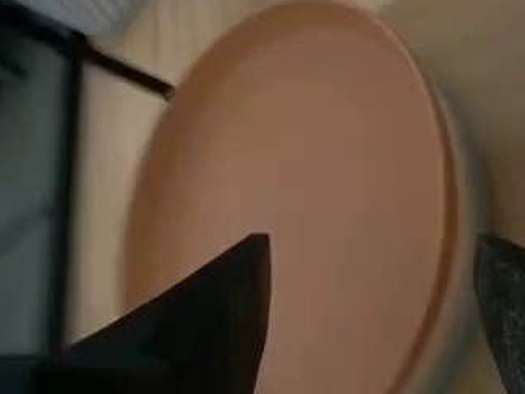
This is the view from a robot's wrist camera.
Q1. Quick check: fingertips to the peach plate at (300, 218), along the approach axis, how far?
A1. about 111 mm

Q2. Left or right of the claw is the peach plate at (300, 218)?
A2. left

